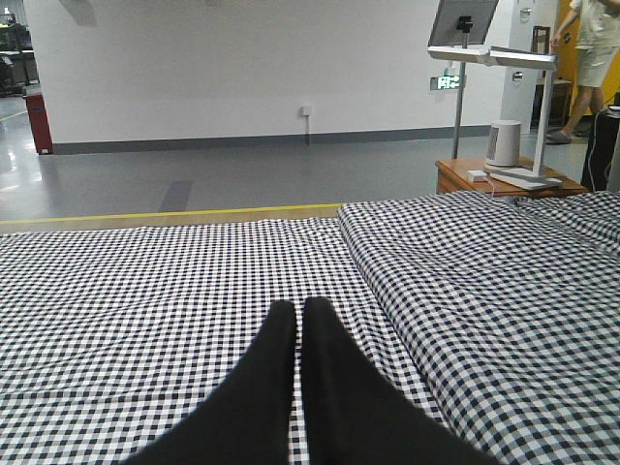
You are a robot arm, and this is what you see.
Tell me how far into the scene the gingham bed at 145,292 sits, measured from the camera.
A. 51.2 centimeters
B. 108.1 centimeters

B

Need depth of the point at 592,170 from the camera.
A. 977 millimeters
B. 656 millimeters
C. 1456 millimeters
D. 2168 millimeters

D

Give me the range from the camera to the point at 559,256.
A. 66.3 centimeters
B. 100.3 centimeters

B

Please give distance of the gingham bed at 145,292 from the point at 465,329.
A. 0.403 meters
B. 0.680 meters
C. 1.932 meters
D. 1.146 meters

B

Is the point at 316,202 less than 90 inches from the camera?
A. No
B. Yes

A

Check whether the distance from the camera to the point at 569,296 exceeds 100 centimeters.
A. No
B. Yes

A

